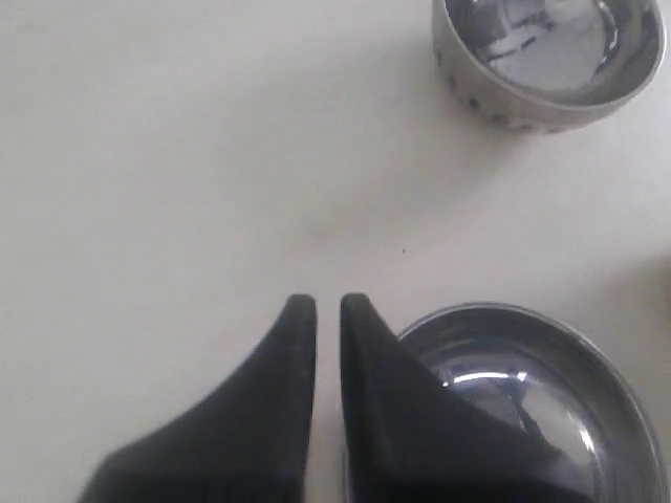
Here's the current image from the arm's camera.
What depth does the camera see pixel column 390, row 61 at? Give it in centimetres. 36.3 centimetres
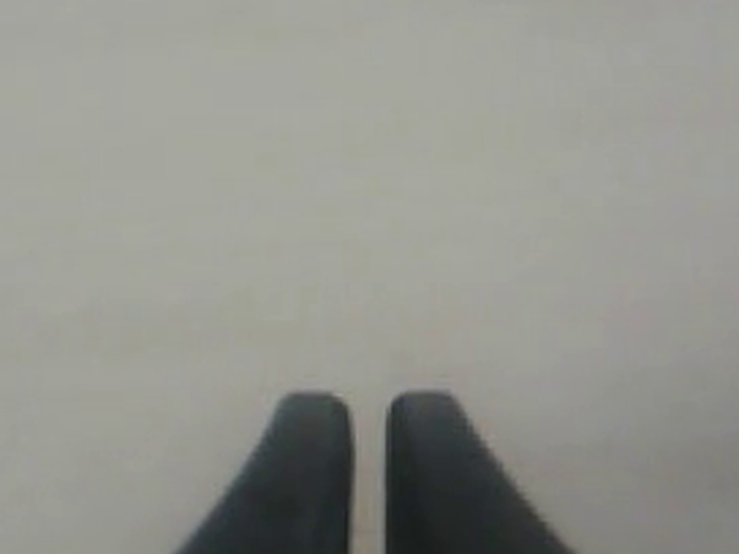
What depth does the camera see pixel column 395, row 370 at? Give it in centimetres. 40.6 centimetres
